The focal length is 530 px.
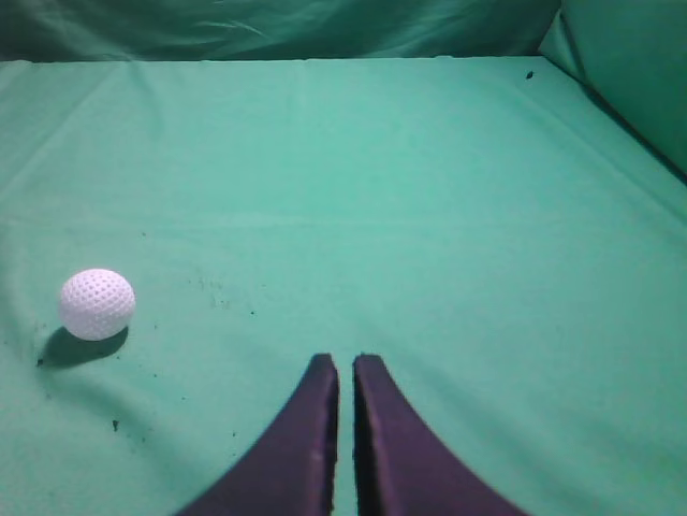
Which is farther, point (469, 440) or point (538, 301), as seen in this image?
point (538, 301)

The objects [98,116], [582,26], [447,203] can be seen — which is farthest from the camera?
[582,26]

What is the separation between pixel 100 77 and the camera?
0.621 m

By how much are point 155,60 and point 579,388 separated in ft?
2.123

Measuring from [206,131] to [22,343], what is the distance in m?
0.266

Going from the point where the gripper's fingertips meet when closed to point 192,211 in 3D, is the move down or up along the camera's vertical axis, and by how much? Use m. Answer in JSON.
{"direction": "up", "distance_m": 0.046}

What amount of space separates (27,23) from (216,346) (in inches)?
24.02

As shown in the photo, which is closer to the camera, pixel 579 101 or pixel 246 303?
pixel 246 303

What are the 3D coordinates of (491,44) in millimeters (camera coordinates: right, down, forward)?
(183, -245, 670)

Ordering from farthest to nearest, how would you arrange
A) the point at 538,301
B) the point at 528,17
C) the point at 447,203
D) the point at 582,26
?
the point at 528,17 → the point at 582,26 → the point at 447,203 → the point at 538,301

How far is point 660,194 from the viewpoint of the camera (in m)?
0.406

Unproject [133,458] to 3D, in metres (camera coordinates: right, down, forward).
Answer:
(-0.095, 0.098, 0.238)

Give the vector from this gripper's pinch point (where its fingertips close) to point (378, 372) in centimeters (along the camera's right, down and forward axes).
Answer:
(0.8, 0.1, -1.7)

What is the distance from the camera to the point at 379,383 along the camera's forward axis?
99mm

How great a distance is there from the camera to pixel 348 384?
10.52 inches

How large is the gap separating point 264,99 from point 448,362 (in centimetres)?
38.0

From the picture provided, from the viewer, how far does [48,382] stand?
0.894 feet

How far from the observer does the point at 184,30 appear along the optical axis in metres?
0.673

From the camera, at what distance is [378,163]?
17.61 inches

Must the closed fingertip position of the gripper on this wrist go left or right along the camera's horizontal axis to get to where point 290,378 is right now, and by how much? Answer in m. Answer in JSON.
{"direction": "left", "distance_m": 0.027}

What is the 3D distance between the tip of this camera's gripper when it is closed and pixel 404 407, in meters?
0.032

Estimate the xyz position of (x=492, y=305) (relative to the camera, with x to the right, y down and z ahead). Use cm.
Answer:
(8.6, 4.0, 31.2)

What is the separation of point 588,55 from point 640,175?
20.7 cm

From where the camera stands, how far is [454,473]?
7.2 centimetres

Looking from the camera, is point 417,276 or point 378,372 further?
point 417,276

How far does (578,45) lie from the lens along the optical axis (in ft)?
1.942

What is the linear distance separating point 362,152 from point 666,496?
327mm
